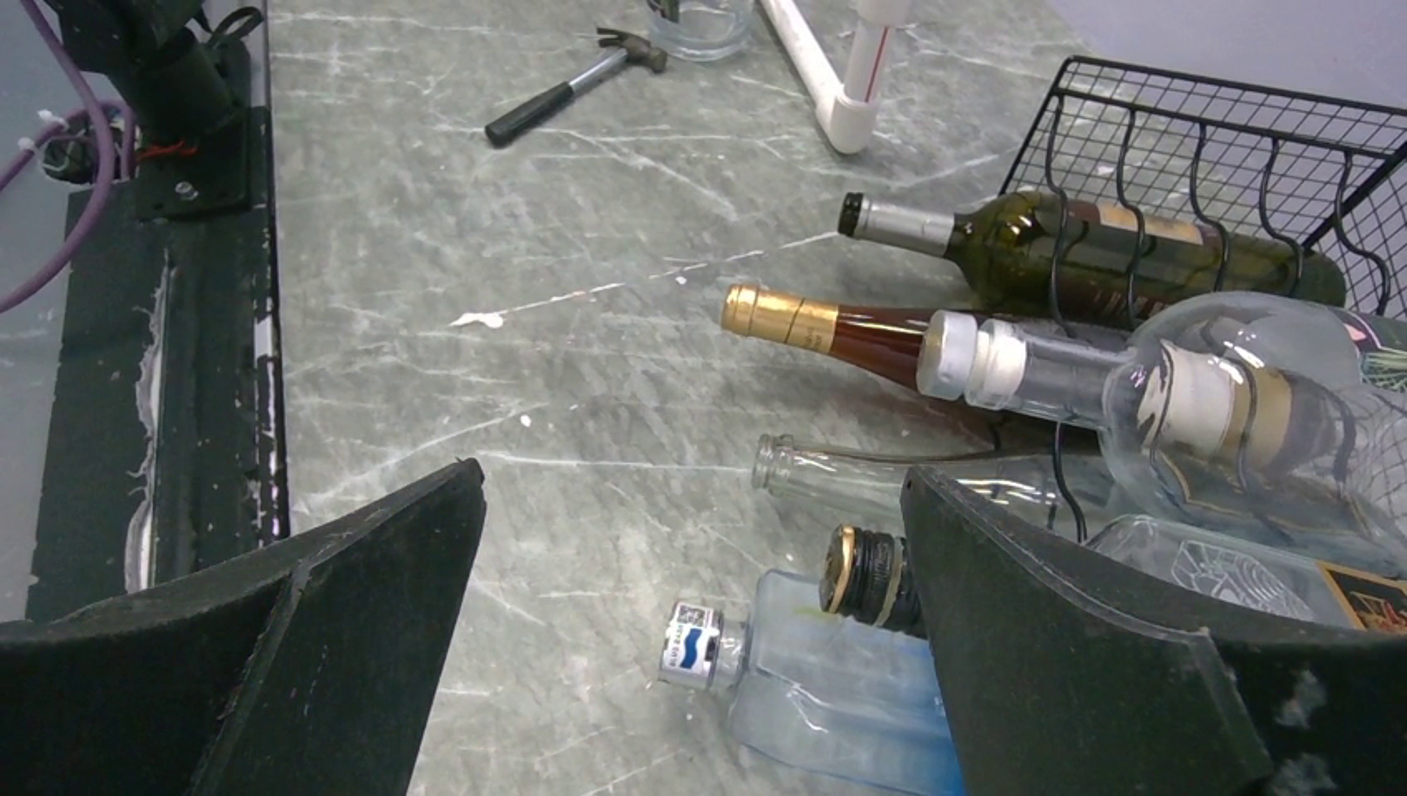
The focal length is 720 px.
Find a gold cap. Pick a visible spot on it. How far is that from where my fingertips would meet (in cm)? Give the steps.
Where the fingertips would meet: pixel (688, 485), depth ≈ 14.9 cm
Gold cap: pixel (774, 315), depth ≈ 39.9 cm
Forward = object depth − fingertip depth = 39.9 − 14.9 = 25.0 cm
Right of the fingertips ≈ 3.8 cm
Down from the fingertips ≈ -6.2 cm
Distance = √(forward² + right² + down²) = √(25.0² + 3.8² + (-6.2)²) = 26.0 cm
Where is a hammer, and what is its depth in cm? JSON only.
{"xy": [637, 50], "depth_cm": 60.4}
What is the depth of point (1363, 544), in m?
0.232
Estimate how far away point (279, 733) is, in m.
0.084
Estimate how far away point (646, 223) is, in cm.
51.5
